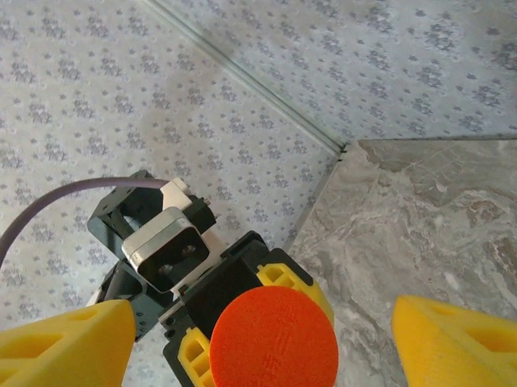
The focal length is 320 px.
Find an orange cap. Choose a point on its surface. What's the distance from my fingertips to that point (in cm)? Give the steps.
Where the fingertips would meet: pixel (263, 313), depth ~ 9.3 cm
Orange cap: pixel (273, 340), depth ~ 11.8 cm
Ahead = object depth - fingertip depth = 11.8 - 9.3 = 2.5 cm
Right of the fingertips ~ 0.4 cm
Down from the fingertips ~ 2.0 cm
Straight-line distance = sqrt(ahead**2 + right**2 + down**2) = sqrt(2.5**2 + 0.4**2 + 2.0**2) = 3.2 cm
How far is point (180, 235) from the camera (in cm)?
18.5
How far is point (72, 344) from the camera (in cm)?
6.6
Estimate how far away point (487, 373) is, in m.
0.06
